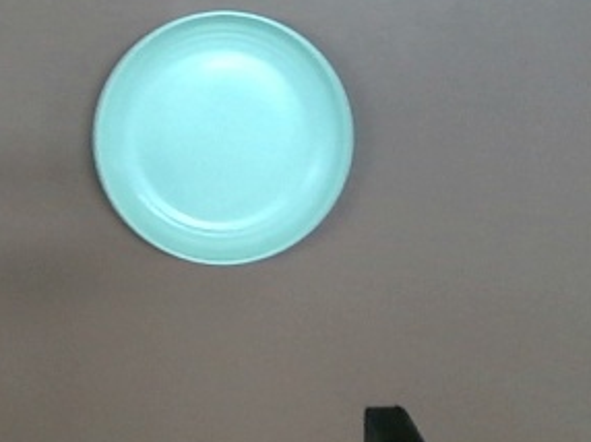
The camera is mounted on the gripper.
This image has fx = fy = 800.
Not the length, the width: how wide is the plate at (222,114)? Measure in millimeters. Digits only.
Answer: 200
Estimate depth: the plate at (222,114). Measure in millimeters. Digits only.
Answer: 628
